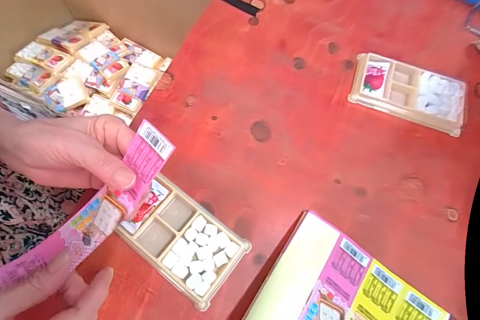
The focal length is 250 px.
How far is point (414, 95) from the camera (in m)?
0.314
